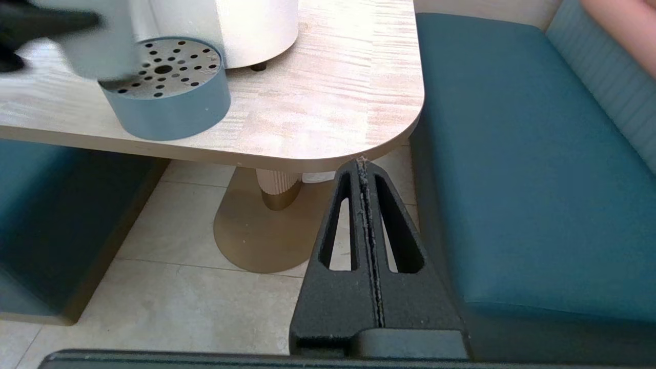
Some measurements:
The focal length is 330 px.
> 80cm — is the point at (257, 102) closer than that to the camera?
Options: Yes | No
Yes
> What's the camera depth reading for the point at (52, 163)?
Options: 72.9cm | 186.0cm | 116.5cm | 297.2cm
72.9cm
> distance from the point at (91, 309) to the point at (100, 285)?
Options: 4.5cm | 3.0cm | 6.7cm
6.7cm
> Figure out whether the point at (156, 234) or the point at (91, 309) is nearer the camera.
Options: the point at (91, 309) | the point at (156, 234)
the point at (91, 309)
> Tell me how far into the scene the point at (145, 267) sits, measured from the camera.
Options: 97.7cm | 50.4cm | 189.7cm
97.7cm
